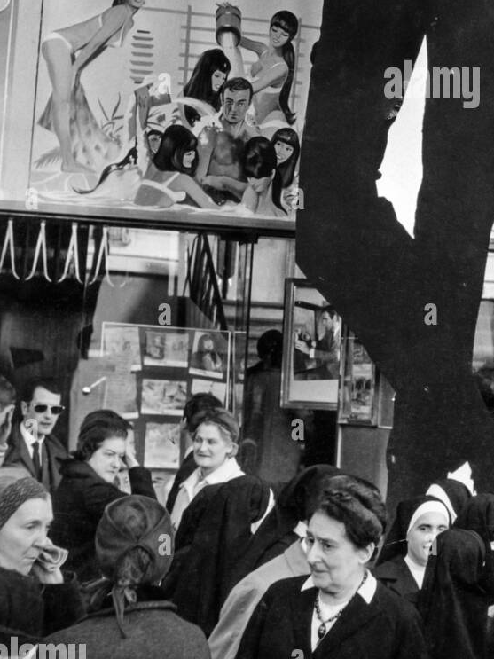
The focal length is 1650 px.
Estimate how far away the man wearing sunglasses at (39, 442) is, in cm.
556.6
